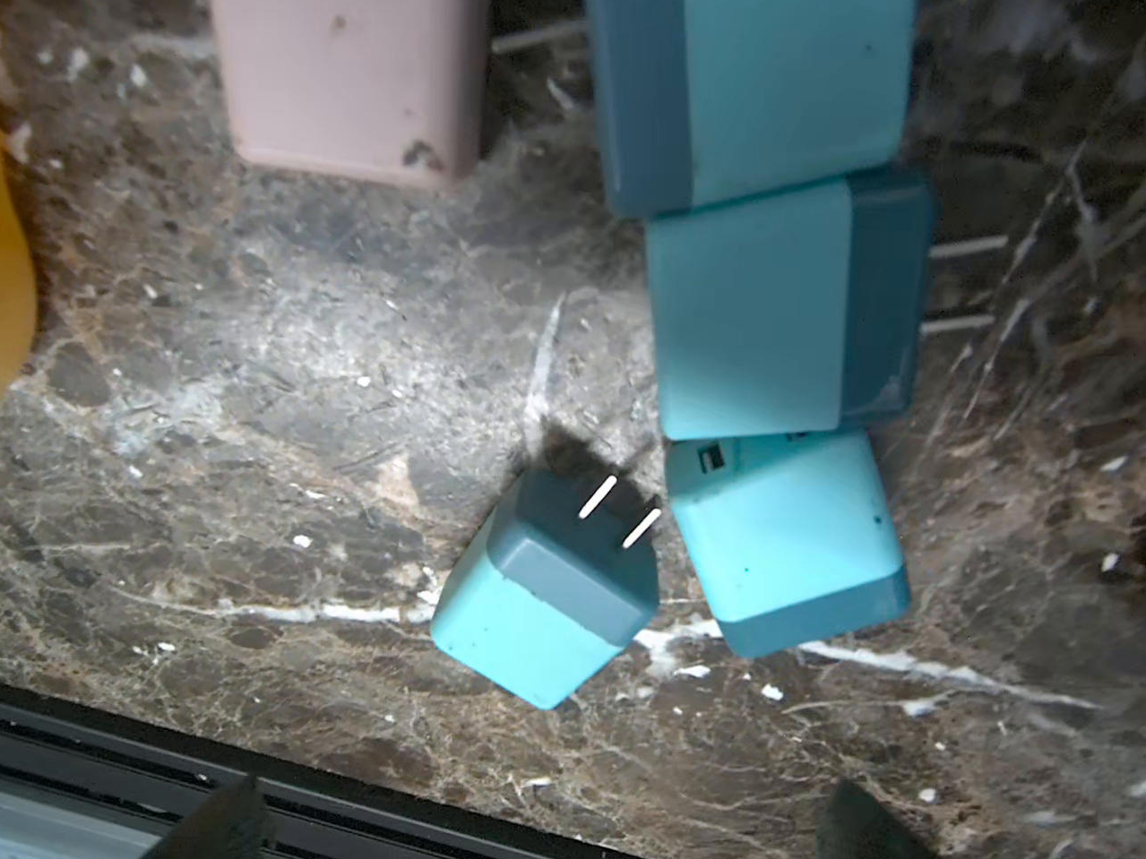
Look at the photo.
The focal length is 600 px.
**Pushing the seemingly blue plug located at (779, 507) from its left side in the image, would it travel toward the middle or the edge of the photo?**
the edge

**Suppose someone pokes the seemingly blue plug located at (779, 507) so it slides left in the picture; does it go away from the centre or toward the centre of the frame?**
toward the centre

